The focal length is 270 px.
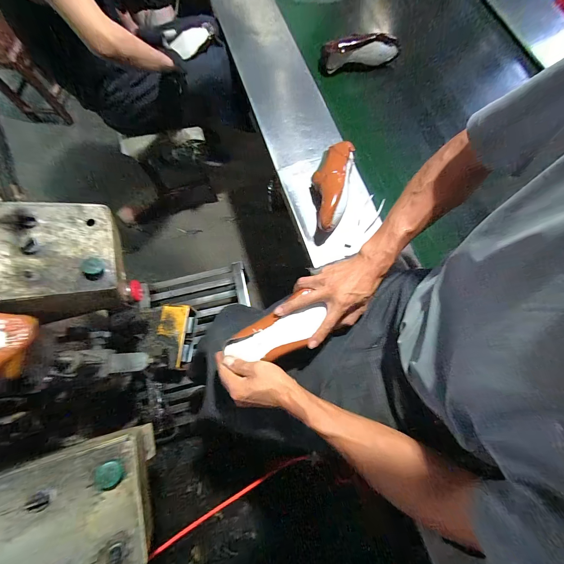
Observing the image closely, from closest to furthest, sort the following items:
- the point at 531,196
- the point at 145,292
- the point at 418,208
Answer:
the point at 531,196 < the point at 418,208 < the point at 145,292

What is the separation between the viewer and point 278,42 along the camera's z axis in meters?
1.03

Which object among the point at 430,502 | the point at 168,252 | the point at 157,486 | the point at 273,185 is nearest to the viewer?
the point at 430,502

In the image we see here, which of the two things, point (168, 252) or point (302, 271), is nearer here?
point (302, 271)

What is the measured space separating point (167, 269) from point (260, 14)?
4.482 feet

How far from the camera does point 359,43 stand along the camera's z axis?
880 mm

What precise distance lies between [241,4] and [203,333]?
1.50m

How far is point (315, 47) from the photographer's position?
1.35 metres

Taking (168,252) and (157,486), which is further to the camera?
(168,252)

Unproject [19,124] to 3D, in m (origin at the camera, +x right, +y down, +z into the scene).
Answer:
(-1.596, -0.959, 1.621)

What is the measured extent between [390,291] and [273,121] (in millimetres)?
661

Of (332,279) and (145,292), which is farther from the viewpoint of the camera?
(145,292)

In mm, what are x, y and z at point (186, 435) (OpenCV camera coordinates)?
(-361, 580, 1007)

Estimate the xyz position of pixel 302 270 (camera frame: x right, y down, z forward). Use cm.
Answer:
(10.7, -6.2, 138.9)

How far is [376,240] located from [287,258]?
0.95 m

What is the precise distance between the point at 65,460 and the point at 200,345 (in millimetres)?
607

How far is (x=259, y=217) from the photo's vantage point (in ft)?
4.69

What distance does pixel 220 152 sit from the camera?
4.388 ft

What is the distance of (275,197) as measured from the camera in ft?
4.54

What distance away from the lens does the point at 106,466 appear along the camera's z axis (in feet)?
1.60

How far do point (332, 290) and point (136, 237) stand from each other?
4.705ft

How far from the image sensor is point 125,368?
1.884 feet

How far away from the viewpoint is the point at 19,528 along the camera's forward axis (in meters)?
0.43
